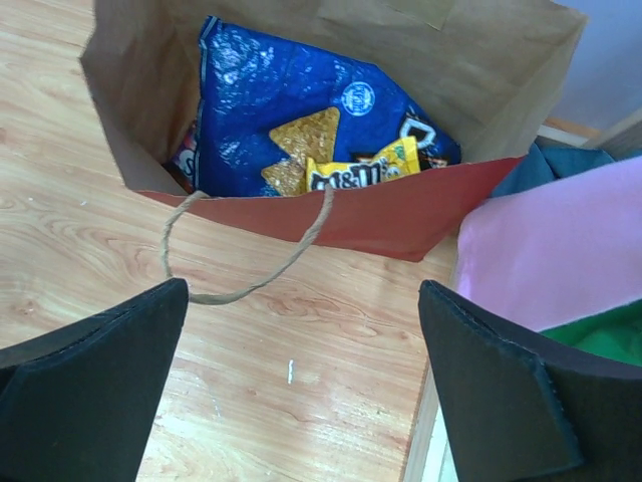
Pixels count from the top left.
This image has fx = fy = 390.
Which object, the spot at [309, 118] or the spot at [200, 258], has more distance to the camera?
Of the spot at [309, 118] and the spot at [200, 258], the one farther from the camera is the spot at [200, 258].
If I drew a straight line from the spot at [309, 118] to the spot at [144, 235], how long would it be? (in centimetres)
The estimated distance from the spot at [144, 235] to the spot at [309, 118] is 25.3 cm.
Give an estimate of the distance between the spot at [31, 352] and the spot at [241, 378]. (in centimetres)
From the spot at [31, 352] to the spot at [241, 378] it is 38.4 cm.
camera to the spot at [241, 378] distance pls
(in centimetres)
The distance between the lens and the spot at [241, 378] is 43.7 cm.
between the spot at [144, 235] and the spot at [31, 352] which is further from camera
From the camera's viewpoint, the farther of the spot at [144, 235] and the spot at [31, 352] is the spot at [144, 235].
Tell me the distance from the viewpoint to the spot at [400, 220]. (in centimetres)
The z-distance from the camera to the spot at [400, 220] is 29.8 cm.
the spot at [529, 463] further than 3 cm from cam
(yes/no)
Yes
